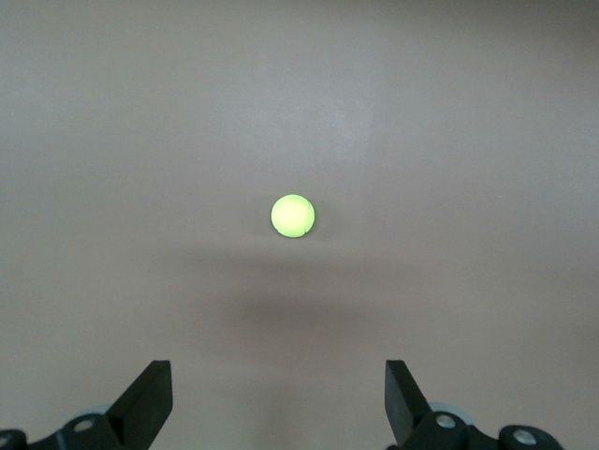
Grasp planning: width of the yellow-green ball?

65 millimetres

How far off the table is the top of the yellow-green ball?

49 millimetres

